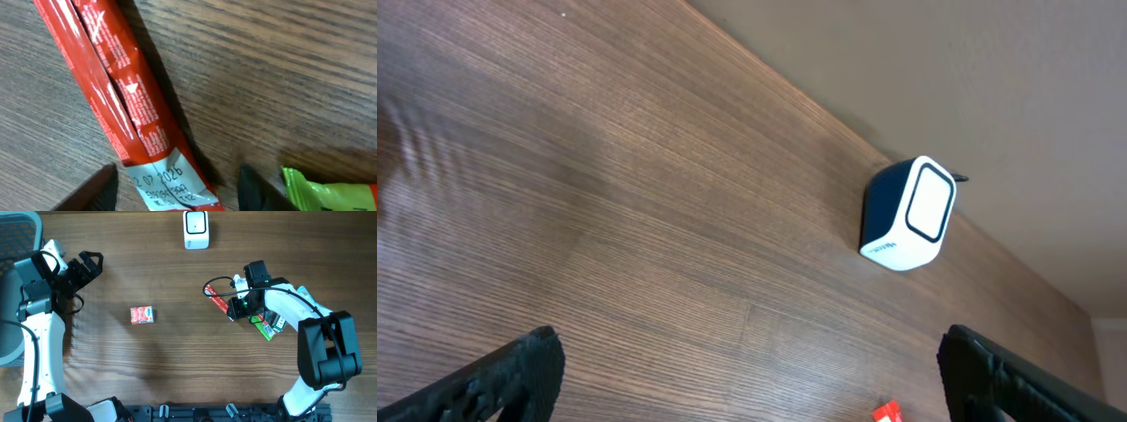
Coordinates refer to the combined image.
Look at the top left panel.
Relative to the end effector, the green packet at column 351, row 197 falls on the right.
